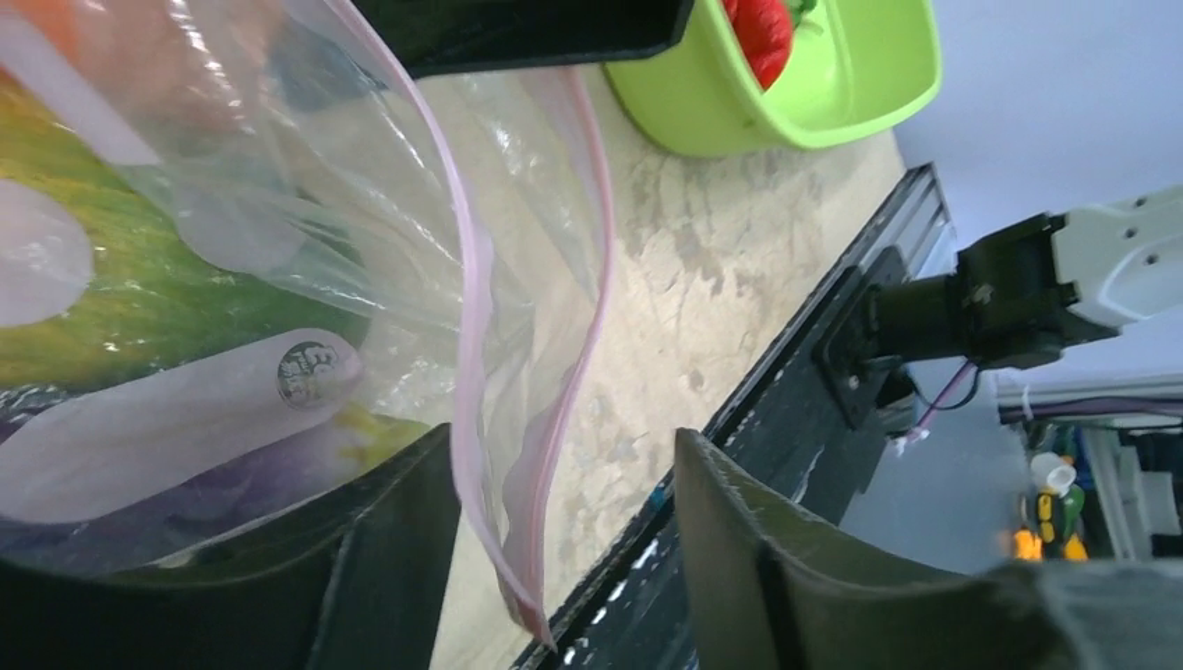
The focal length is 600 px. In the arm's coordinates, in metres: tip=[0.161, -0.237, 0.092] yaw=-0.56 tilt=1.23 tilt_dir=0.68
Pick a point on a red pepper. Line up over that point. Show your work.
Red pepper: pixel (762, 27)
Where the gripper would land: (410, 453)
Offset right in the picture ≈ 0.150 m
Offset up in the picture ≈ 0.232 m
Picture right, in the arm's axes = (cos(yaw), sin(yaw)) = (cos(-0.56), sin(-0.56)) = (0.847, -0.531)
Picture up, in the arm's axes = (-sin(yaw), cos(yaw)) = (0.531, 0.847)
Move = offset right × picture right + offset up × picture up = 0.150 × (0.847, -0.531) + 0.232 × (0.531, 0.847) = (0.250, 0.117) m
New position = tip + move = (0.161, -0.237) + (0.250, 0.117) = (0.411, -0.120) m
Distance to move = √(0.250² + 0.117²) = 0.276 m
Lined up before moving (within 0.02 m)? 0.276 ≥ 0.02, so no
